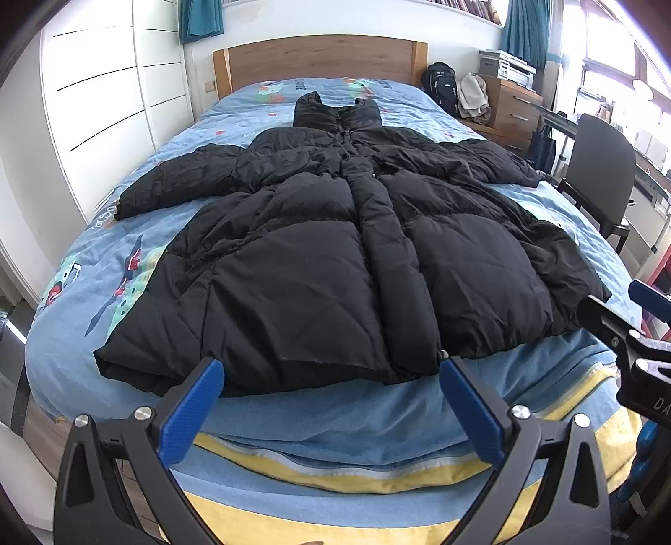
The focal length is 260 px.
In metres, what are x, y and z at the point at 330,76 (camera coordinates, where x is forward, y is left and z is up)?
(1.378, 0.015, 1.447)

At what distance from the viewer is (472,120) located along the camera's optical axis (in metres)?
1.399

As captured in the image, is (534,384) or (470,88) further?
(470,88)

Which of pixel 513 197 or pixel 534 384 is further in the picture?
pixel 513 197

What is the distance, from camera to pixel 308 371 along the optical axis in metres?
0.170

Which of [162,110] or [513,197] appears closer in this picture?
[513,197]

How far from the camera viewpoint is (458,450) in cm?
16.6

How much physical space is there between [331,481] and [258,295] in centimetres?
15.9

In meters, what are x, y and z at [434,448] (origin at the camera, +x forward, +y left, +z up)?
(0.166, -0.083, -0.134)

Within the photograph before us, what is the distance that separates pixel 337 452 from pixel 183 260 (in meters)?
0.272

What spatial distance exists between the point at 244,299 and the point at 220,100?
5.311 ft

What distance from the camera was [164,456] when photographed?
2.05 inches

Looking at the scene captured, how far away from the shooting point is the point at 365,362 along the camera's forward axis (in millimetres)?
168

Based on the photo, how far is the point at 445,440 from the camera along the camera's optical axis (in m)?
0.168

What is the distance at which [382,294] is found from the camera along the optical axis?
200 millimetres

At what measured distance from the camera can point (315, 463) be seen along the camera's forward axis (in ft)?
0.542

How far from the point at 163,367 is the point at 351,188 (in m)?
0.287

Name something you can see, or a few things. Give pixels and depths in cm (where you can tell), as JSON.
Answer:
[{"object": "wooden headboard", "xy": [318, 58]}, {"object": "bed", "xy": [67, 335]}, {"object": "dark chair", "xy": [599, 176]}, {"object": "long puffer coat", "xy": [335, 260], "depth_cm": 21.3}, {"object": "white wardrobe", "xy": [105, 105]}]
